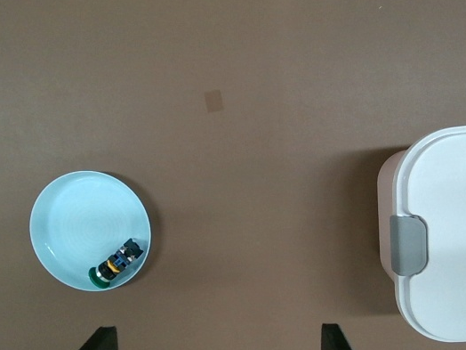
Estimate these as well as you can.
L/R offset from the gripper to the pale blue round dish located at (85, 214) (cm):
23.5 left
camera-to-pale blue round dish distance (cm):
53.1
